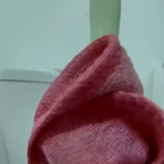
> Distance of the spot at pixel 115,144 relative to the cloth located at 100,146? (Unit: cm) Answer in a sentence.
Measured in 3D, the distance from the cloth located at 100,146 to the spot at pixel 115,144 is 0.9cm.
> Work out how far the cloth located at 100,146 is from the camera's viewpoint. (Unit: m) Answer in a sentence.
From the lens, the cloth located at 100,146 is about 0.056m away.
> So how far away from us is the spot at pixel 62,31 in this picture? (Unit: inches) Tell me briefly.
The depth of the spot at pixel 62,31 is 21.4in.
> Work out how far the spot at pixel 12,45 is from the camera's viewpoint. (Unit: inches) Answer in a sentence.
The spot at pixel 12,45 lies at roughly 17.2in from the camera.
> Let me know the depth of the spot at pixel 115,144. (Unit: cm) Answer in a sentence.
The camera sees the spot at pixel 115,144 at a depth of 5.4cm.
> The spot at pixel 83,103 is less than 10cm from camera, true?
Yep
